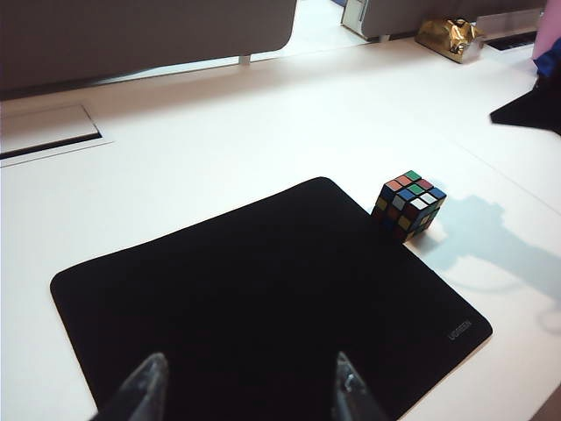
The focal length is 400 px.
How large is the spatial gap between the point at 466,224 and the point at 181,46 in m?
0.535

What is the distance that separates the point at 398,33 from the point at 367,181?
649mm

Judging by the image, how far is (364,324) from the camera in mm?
406

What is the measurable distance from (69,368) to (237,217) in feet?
0.753

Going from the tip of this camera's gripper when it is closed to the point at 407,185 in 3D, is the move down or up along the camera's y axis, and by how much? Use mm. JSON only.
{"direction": "up", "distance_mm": 70}

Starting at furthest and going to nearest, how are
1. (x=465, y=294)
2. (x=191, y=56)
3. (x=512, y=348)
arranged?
(x=191, y=56), (x=465, y=294), (x=512, y=348)

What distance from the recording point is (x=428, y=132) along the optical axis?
713mm

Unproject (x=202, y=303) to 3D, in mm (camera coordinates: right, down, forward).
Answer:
(-84, 91, 395)

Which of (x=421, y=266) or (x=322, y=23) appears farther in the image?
(x=322, y=23)

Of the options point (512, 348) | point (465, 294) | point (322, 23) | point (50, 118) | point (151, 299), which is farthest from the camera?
point (322, 23)

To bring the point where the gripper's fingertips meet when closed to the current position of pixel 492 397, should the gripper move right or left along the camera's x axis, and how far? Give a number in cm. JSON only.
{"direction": "right", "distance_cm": 20.1}

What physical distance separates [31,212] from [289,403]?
1.134 feet

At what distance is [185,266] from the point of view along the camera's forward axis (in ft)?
1.388

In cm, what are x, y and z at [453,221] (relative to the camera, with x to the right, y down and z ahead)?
(22.7, 1.4, 54.8)

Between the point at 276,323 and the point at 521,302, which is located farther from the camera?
the point at 521,302

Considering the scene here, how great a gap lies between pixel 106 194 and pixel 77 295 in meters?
0.144

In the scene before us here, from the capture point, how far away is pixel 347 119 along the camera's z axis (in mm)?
700

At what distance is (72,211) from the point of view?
0.455m

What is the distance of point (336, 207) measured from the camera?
20.76 inches

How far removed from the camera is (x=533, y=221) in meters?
0.576

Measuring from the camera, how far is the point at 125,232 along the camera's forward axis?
446 millimetres

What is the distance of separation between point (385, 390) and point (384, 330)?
0.061m

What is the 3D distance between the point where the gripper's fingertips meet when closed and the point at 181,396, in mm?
274

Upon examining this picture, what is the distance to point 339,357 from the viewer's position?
372mm

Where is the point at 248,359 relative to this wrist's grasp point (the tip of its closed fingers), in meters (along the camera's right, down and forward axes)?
(-0.027, 0.096, 0.267)

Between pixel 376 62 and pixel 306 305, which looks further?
pixel 376 62

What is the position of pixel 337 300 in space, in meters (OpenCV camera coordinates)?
(0.053, 0.094, 0.422)
